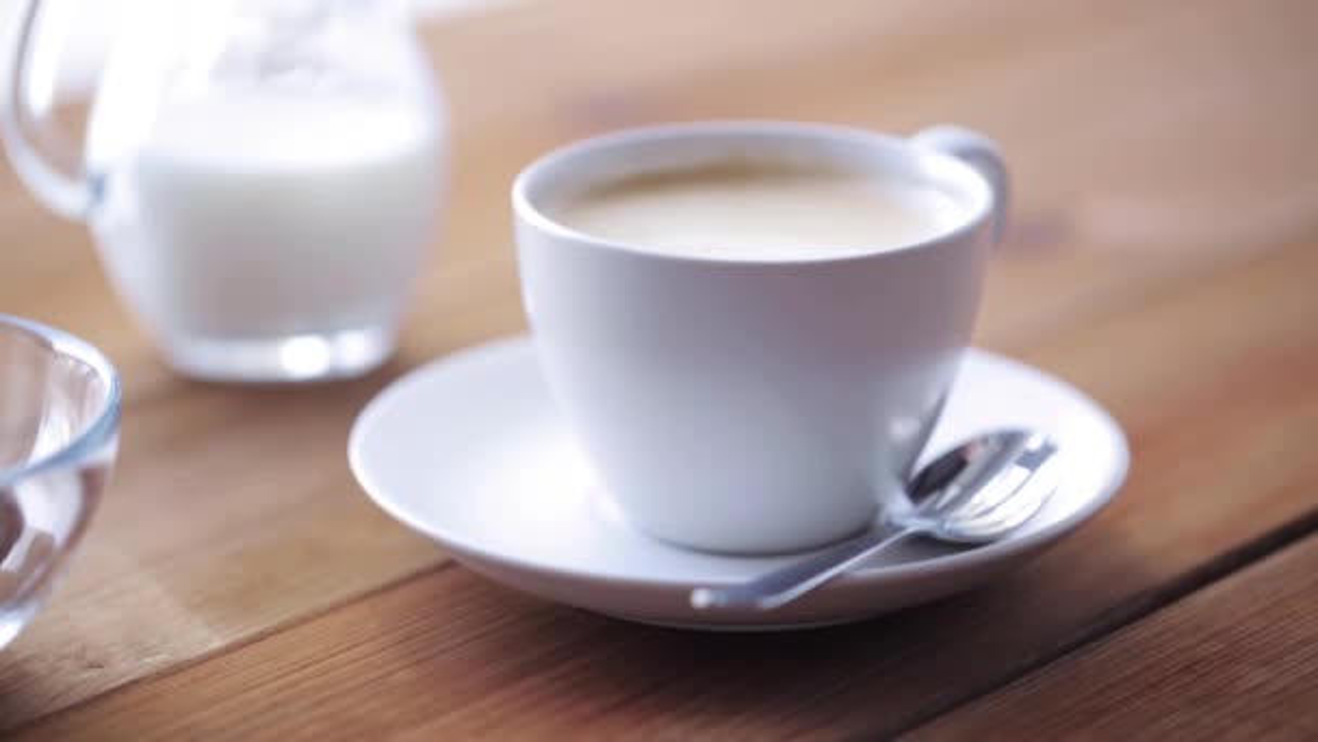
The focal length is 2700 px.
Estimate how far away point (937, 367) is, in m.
0.525
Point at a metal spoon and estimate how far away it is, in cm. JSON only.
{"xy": [939, 513], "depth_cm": 52.3}
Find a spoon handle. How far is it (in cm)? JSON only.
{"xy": [794, 576], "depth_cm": 47.8}
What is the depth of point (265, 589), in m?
0.526
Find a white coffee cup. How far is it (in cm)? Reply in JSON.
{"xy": [755, 339], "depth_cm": 50.0}
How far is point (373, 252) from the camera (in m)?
0.627
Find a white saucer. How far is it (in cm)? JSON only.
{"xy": [590, 560], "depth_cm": 52.6}
